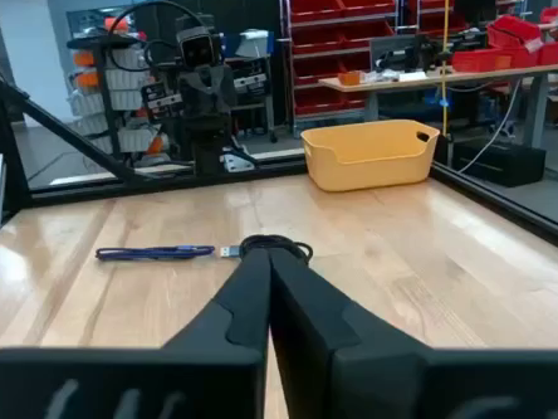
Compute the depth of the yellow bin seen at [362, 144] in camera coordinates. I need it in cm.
72.6 cm
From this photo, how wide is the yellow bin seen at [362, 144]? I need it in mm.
191 mm
